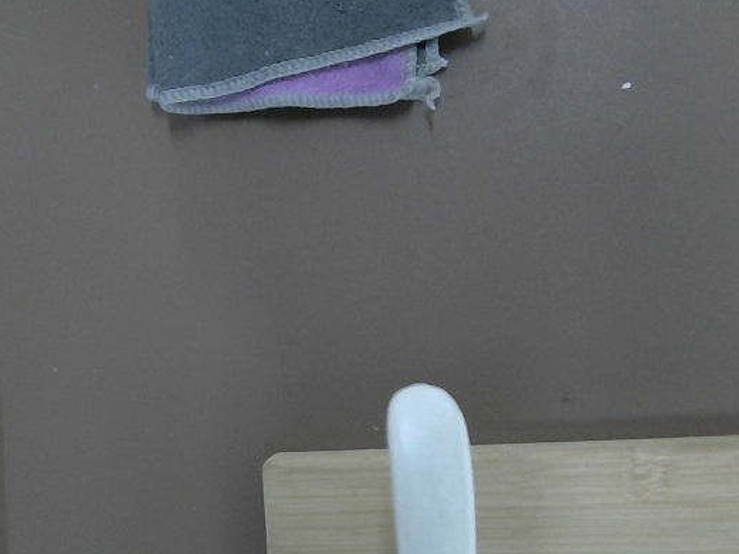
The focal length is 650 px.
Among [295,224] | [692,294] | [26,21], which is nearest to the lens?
[692,294]

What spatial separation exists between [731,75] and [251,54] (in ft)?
0.61

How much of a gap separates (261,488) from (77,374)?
0.10m

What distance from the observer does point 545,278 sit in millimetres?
256

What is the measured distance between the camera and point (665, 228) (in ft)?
0.82

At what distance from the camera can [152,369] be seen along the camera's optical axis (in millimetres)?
281

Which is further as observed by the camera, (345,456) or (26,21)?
(26,21)

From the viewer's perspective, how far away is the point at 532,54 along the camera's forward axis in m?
0.26

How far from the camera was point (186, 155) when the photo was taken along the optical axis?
0.28 metres

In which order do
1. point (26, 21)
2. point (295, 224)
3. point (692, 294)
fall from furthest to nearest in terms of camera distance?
point (26, 21)
point (295, 224)
point (692, 294)

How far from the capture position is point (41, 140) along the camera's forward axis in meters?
0.29

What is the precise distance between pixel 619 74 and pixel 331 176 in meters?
0.12

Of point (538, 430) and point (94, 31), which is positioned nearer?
point (538, 430)

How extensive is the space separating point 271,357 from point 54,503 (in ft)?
0.39

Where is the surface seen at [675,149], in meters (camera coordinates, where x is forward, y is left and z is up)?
(0.250, -0.117, 0.049)

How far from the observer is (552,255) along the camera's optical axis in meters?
0.26

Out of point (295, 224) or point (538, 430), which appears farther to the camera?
point (295, 224)

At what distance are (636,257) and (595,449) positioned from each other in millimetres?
75

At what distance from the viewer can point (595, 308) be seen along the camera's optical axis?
25.2 cm

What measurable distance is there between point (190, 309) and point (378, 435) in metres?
0.10

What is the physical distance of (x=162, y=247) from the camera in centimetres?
28.3

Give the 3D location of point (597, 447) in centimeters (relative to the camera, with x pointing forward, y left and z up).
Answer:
(23.5, -8.3, -6.2)

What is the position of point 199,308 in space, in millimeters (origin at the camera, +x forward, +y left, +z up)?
(279, 72, -13)
